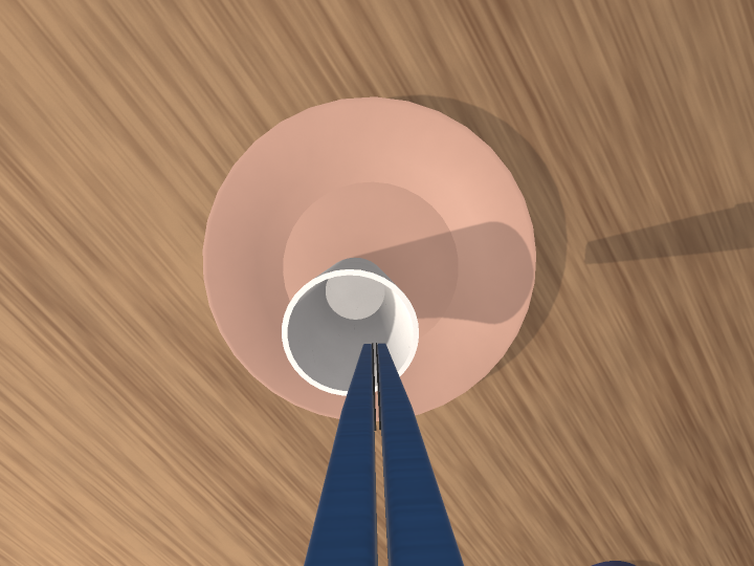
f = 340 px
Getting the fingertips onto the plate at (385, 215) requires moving 1.0 centimetres right, 5.7 centimetres up and 11.1 centimetres forward.
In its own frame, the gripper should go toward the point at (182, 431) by 16.3 centimetres left and 12.5 centimetres down.
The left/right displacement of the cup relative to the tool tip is 1.9 centimetres left.
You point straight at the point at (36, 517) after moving 30.8 centimetres left and 21.5 centimetres down.
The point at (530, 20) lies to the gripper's right.
